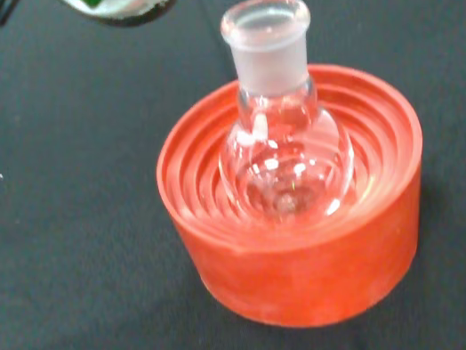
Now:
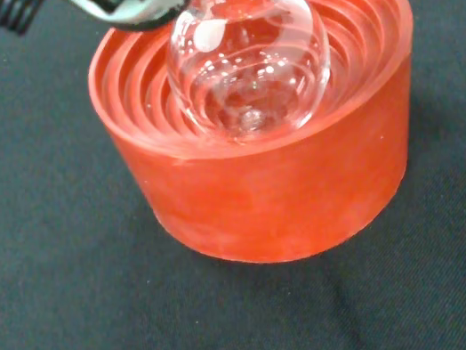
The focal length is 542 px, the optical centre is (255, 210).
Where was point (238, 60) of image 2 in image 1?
[278, 160]
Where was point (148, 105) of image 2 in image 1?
[201, 192]
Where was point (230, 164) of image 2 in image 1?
[279, 253]
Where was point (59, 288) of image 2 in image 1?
[123, 345]
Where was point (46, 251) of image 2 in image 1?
[110, 312]
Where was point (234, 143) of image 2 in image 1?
[273, 227]
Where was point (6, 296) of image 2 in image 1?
out of view
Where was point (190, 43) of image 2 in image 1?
[241, 149]
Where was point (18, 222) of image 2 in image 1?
[83, 285]
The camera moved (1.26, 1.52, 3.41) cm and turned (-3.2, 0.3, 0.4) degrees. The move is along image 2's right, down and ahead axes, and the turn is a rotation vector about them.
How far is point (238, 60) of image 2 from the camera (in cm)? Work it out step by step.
Same point in image 1: (278, 160)
Lens distortion: small
With the camera's turn undone = (278, 160) rotated by (3.2, -0.3, -0.4) degrees = (275, 129)
Parallax in y = 129 − 60 = 69 px
Pixels from centre = 129 − 210 = -81 px
Depth = (focal length × move down − pixels from centre × move ahead) ÷ parallax = (542 × 1.52 − (-81) × 3.41) ÷ 69 = (823.84 − (-276.21)) ÷ 69 = 1100.05 ÷ 69 = 15.9 cm
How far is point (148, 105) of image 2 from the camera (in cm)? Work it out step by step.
Same point in image 1: (201, 192)
Lens distortion: small
With the camera's turn undone = (201, 192) rotated by (3.2, -0.3, -0.4) degrees = (198, 162)
Parallax in y = 162 − 105 = 57 px
Pixels from centre = 162 − 210 = -48 px
Depth = (focal length × move down − pixels from centre × move ahead) ÷ parallax = (542 × 1.52 − (-48) × 3.41) ÷ 57 = (823.84 − (-163.68)) ÷ 57 = 987.52 ÷ 57 = 17.3 cm
